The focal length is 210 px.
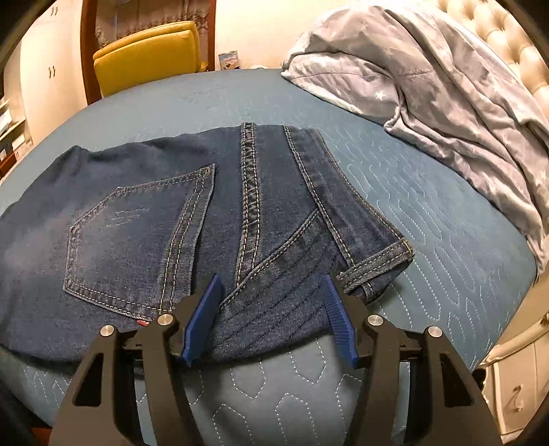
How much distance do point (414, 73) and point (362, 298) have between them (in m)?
0.423

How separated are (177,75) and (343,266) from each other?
1801mm

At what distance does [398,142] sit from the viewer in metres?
0.341

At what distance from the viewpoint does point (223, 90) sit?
0.587 m

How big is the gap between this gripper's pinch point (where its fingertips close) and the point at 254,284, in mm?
15

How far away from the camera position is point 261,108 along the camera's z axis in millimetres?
414

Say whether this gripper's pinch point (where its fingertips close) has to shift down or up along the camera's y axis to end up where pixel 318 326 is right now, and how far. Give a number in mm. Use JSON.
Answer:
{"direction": "down", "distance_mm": 24}

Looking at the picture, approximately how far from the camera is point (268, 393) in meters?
0.093

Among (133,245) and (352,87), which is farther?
(352,87)

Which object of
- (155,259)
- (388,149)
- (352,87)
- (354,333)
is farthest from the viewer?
(352,87)

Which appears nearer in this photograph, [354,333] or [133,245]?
[354,333]

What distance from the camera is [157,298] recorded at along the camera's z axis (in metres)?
0.115

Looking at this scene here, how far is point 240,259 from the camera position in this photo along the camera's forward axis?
0.137 metres

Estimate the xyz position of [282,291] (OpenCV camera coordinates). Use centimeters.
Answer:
(0.3, 4.0, 12.5)

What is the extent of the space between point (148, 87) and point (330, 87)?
1178mm

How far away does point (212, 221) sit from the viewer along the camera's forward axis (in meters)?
0.155

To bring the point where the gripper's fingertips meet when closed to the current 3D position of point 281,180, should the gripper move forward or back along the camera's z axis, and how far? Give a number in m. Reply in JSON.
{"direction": "forward", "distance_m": 0.059}

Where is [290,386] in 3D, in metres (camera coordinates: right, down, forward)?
(0.008, 0.092, 0.096)

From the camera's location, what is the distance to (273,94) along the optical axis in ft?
1.728

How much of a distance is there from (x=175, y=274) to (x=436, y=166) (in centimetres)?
42.1

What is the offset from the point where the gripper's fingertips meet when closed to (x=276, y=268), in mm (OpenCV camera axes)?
(-1, -10, 4)

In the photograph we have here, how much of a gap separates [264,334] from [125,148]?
27.8 cm

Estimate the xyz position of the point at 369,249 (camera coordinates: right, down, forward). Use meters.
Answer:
(0.066, 0.016, 0.140)

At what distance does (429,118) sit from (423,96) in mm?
47

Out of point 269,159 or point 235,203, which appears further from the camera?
point 269,159

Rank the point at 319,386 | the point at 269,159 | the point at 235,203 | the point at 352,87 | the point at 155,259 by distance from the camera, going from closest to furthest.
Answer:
the point at 319,386, the point at 155,259, the point at 235,203, the point at 269,159, the point at 352,87

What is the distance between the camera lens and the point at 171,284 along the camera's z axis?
0.121 m
